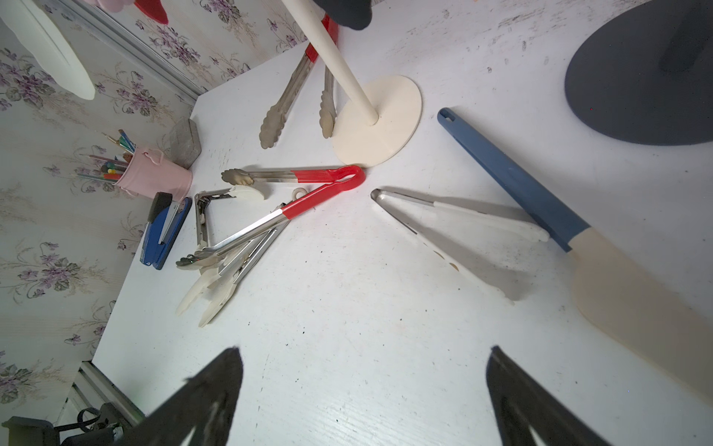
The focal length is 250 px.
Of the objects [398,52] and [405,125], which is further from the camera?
[398,52]

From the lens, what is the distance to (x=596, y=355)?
0.580 ft

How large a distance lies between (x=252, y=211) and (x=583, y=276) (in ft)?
1.433

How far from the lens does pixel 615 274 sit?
0.514ft

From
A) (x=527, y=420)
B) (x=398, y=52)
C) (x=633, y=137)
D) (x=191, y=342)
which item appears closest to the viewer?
(x=527, y=420)

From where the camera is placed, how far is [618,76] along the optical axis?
22.1 centimetres

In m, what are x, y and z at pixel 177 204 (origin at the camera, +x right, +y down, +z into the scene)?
(-0.403, -0.034, 0.553)

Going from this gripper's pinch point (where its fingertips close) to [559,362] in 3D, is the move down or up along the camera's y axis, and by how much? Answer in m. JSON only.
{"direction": "down", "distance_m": 0.047}

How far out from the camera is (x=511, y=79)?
0.275 meters

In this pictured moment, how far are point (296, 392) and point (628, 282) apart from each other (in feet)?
1.008

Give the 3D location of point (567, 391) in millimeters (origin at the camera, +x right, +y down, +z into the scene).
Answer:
(149, 113, 178)

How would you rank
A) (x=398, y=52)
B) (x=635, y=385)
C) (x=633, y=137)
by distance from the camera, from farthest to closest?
(x=398, y=52)
(x=633, y=137)
(x=635, y=385)

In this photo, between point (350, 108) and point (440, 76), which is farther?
point (350, 108)

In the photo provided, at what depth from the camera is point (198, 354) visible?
0.390 m

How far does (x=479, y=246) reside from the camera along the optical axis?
23.7 centimetres

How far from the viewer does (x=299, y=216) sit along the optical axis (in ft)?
1.225

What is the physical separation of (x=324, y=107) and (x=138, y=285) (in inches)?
22.69

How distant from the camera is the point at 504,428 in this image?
83 millimetres

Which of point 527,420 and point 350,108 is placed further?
point 350,108

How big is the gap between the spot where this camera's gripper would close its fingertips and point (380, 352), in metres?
0.174

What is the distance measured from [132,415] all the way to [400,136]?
0.602 meters

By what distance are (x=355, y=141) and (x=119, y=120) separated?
706mm

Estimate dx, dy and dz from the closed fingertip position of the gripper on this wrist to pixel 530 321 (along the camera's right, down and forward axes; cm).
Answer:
(13.7, 2.4, 10.6)

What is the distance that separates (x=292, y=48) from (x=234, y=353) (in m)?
0.626

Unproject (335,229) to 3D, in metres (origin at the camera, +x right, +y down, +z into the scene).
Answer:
(-0.031, 0.010, 0.331)

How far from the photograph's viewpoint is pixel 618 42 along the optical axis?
0.230 metres

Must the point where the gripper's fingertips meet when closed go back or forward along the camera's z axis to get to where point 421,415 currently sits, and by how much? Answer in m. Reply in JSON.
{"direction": "forward", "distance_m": 0.123}
